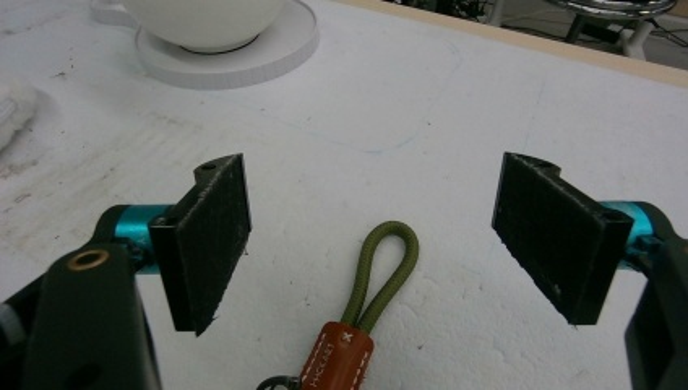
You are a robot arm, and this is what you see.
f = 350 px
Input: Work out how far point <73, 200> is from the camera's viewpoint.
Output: 21.2 cm
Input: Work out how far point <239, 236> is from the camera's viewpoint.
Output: 10.3 cm
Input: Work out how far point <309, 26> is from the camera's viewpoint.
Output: 33.2 cm
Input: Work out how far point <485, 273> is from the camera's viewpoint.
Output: 18.0 cm
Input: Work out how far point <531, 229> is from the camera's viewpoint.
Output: 9.3 cm
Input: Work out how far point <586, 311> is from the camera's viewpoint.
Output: 7.8 cm
